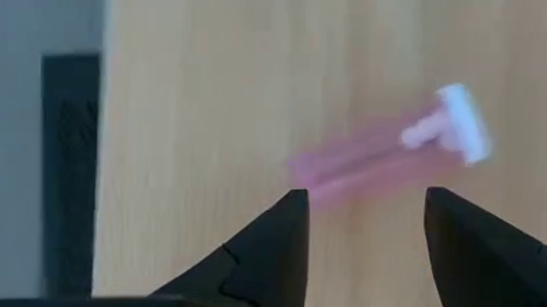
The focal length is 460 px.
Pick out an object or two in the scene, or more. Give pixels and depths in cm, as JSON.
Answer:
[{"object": "pink bottle", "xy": [385, 149], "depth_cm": 15.9}]

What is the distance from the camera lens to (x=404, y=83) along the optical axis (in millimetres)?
158

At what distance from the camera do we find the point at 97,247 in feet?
0.581

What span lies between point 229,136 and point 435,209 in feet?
0.302

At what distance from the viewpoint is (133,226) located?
17.5 centimetres

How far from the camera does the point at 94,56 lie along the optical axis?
2.081 ft

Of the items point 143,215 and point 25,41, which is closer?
point 143,215

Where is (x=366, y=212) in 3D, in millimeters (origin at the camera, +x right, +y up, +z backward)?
(33, -21, -160)

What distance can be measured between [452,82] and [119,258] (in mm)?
137

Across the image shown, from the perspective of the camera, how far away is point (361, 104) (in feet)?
0.528

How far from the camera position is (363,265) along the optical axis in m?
0.161

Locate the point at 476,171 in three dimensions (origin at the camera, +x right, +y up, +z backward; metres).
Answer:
(0.071, -0.007, -0.153)

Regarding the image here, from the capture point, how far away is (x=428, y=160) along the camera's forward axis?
15.7cm

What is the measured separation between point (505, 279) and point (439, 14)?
0.383 feet

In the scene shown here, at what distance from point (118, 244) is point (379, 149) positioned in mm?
102

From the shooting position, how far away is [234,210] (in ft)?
0.554

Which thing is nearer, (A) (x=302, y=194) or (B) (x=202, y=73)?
(A) (x=302, y=194)

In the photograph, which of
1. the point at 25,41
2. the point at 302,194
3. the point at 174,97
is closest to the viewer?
the point at 302,194
